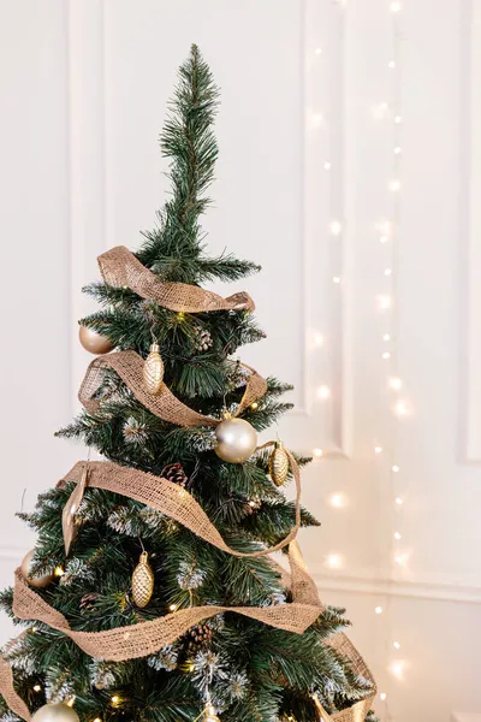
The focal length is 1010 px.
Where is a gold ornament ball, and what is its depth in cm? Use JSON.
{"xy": [235, 441], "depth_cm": 144.8}
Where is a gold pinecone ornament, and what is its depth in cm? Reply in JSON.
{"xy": [142, 581], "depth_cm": 138.9}
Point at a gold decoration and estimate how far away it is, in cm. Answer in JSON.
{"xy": [72, 512], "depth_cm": 142.6}
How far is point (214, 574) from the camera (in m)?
1.450
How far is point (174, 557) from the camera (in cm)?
142.0
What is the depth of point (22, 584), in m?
1.466
